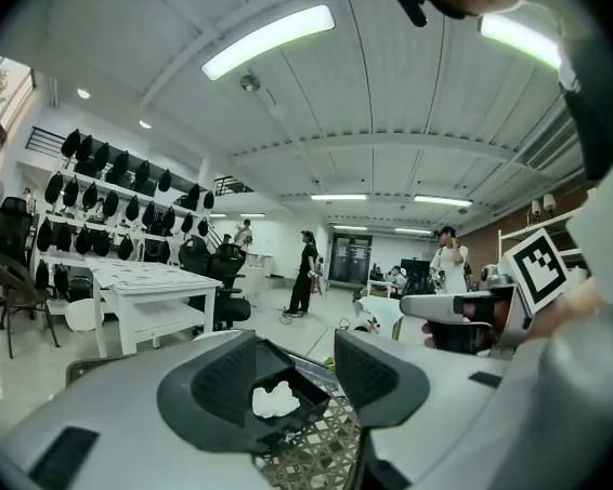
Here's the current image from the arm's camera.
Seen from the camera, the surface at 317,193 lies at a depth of 4.40 m.
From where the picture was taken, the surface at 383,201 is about 3.78 m away.
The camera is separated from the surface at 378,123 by 1.86 m.
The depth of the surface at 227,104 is 1.72 m.
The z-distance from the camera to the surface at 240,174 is 3.38 m.
